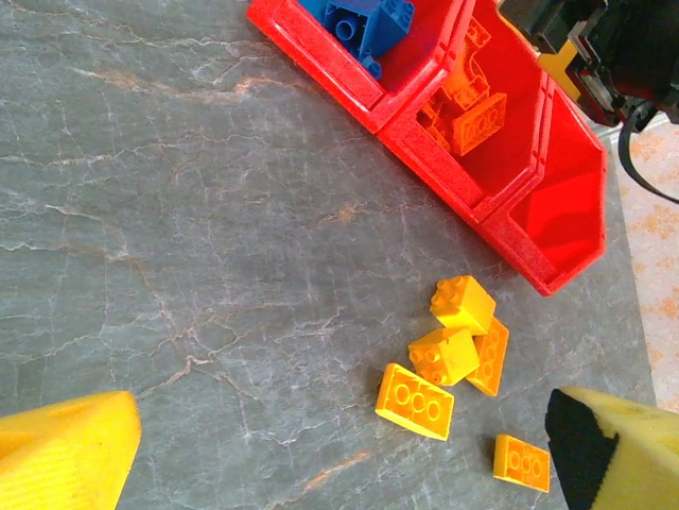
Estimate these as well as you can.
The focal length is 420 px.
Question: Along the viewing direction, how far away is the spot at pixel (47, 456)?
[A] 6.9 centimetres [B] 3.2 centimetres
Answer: [A]

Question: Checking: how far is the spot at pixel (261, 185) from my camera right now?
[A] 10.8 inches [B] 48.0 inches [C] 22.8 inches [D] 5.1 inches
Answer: [A]

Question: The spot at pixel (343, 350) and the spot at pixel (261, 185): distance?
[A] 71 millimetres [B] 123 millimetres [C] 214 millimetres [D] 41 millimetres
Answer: [B]

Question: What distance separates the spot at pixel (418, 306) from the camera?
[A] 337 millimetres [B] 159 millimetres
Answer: [A]

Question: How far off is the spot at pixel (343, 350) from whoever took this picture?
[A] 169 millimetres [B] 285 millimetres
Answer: [B]

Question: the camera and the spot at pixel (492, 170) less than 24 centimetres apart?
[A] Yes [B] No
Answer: [B]

